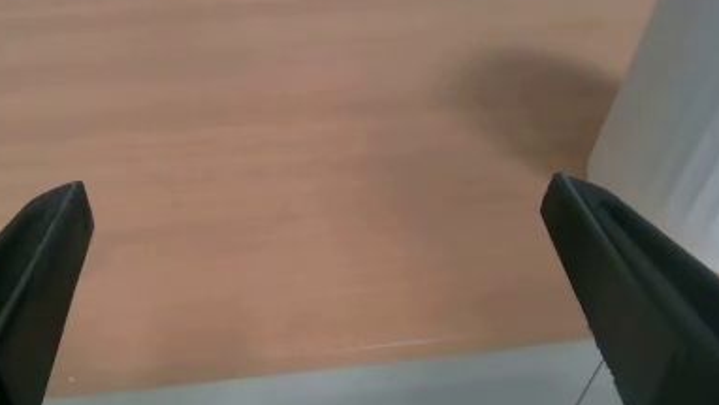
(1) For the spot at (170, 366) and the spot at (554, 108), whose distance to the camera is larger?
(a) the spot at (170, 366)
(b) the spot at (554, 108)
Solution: b
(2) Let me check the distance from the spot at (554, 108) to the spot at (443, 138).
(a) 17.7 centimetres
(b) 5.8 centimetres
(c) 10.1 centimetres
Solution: c
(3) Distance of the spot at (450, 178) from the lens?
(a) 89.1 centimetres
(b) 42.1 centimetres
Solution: b
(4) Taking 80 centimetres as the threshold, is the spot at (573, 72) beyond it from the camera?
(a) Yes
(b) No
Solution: b
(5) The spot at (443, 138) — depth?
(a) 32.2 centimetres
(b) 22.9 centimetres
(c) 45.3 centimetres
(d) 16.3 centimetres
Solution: c
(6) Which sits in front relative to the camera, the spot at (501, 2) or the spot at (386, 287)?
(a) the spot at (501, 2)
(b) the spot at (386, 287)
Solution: b
